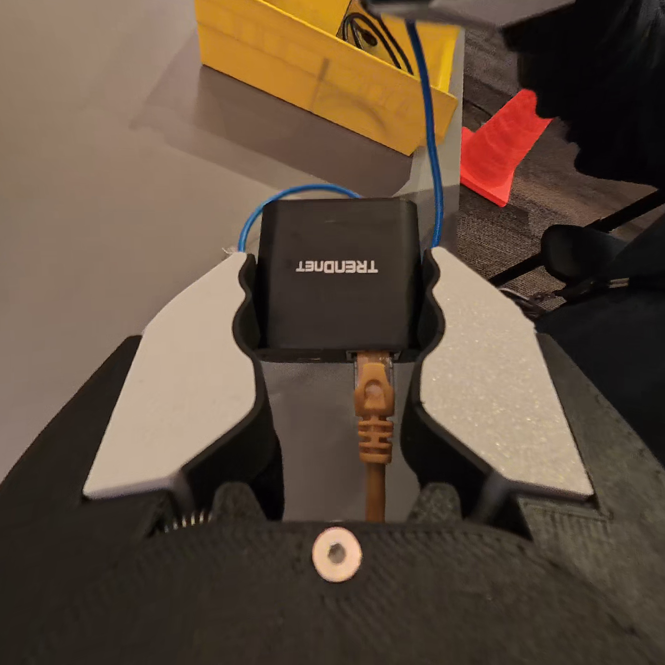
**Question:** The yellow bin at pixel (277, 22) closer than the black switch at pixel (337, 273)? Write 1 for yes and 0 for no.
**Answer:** 0

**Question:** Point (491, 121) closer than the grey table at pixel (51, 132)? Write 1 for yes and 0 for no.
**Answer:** 0

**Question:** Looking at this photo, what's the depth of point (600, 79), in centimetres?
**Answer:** 29.2 cm

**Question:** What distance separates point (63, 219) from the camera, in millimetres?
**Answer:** 316 mm

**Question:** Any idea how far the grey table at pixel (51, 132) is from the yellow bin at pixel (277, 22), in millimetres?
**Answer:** 229 mm

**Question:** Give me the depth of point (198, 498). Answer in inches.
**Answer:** 2.7 in

